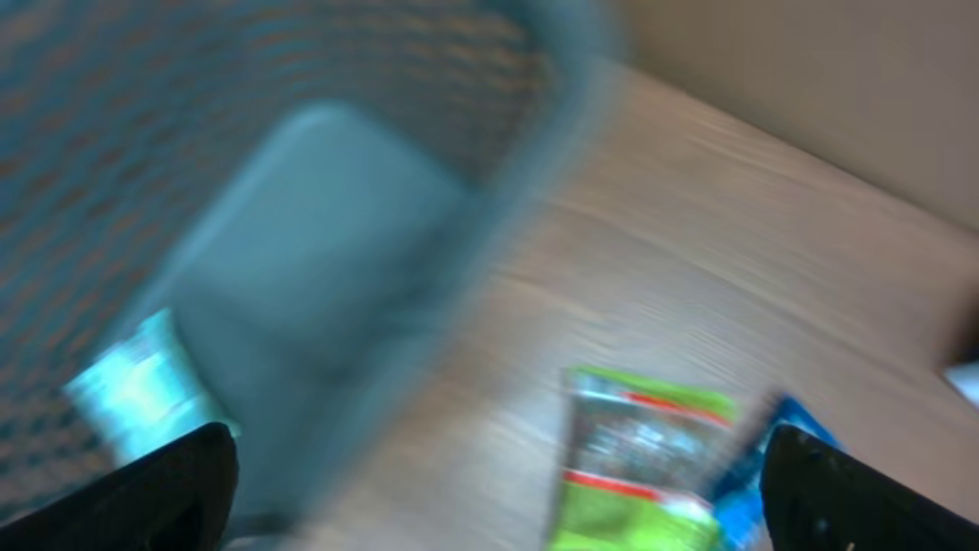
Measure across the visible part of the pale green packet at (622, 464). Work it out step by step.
Actual span: about 12.7 cm
Edge pixels: (569, 458), (710, 474)
Span in the image = sqrt((710 - 569)^2 + (474 - 458)^2) = 142 px
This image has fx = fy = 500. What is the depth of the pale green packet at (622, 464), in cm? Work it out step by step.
Depth = focal length * actual span / span in the image = 500 * 12.7 / 142 = 44.7 cm
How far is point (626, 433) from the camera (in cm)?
44.8
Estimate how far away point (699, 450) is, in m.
0.453
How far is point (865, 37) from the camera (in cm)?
39.7
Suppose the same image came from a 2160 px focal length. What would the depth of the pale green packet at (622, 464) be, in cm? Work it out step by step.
Depth = focal length * actual span / span in the image = 2160 * 12.7 / 142 = 193.2 cm
